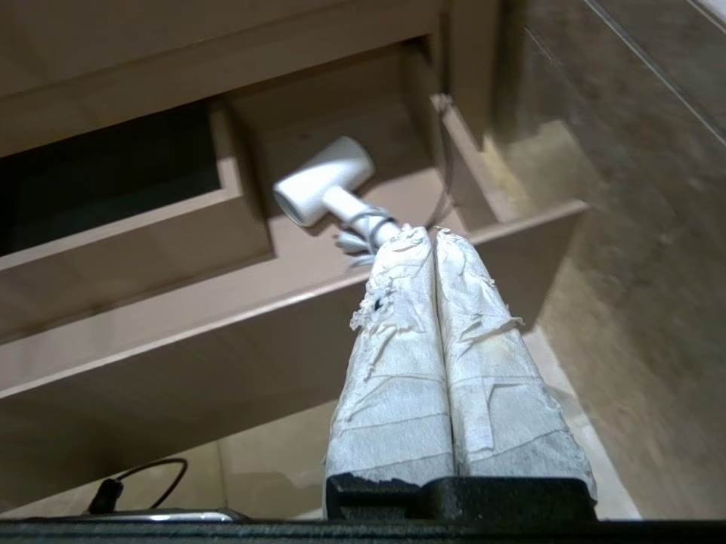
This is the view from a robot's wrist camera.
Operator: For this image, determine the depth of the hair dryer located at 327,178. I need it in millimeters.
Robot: 638 millimeters
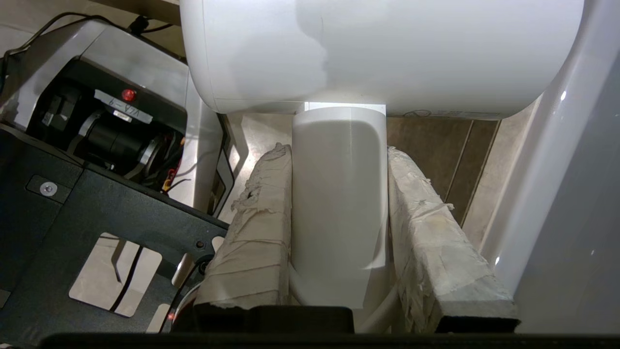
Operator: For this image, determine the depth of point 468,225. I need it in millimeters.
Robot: 479 millimeters
